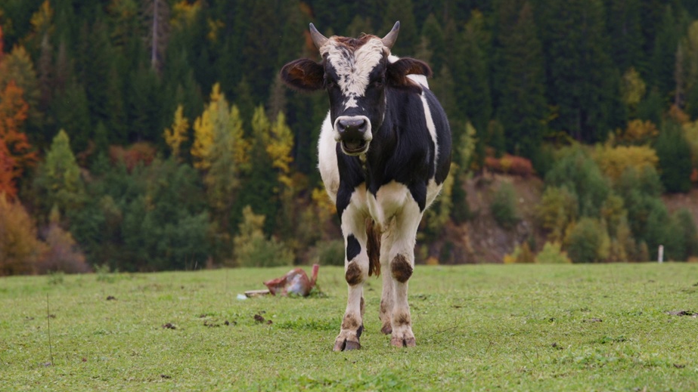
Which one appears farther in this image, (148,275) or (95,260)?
(95,260)

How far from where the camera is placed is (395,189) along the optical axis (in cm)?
1199

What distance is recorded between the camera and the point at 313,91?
12419 millimetres

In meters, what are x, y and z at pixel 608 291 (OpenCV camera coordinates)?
(4.51, 1.66, 17.62)

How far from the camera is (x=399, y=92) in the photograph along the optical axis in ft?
40.7

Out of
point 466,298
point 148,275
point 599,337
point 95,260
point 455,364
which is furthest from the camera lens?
point 95,260

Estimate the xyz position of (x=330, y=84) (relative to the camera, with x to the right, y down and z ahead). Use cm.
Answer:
(-21, -127, 1162)

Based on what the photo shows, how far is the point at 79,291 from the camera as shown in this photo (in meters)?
22.0

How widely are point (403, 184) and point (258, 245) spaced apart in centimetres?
5611

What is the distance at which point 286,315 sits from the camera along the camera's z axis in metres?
15.3

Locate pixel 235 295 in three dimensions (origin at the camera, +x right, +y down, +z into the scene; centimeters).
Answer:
(-217, 191, 1968)

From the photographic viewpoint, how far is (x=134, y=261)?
79.5 m

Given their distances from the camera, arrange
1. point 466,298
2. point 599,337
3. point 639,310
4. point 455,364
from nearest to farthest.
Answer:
1. point 455,364
2. point 599,337
3. point 639,310
4. point 466,298

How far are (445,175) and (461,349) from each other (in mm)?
3774

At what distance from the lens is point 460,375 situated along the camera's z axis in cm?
901

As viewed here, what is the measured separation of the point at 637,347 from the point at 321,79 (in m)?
4.83

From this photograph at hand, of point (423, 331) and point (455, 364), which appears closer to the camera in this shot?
point (455, 364)

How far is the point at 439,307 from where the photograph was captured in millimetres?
16029

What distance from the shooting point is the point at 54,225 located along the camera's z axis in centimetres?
7398

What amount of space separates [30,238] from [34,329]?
39.4 m

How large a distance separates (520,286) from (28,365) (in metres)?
10.8

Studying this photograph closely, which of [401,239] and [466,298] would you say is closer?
[401,239]

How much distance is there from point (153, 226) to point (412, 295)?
64.3m
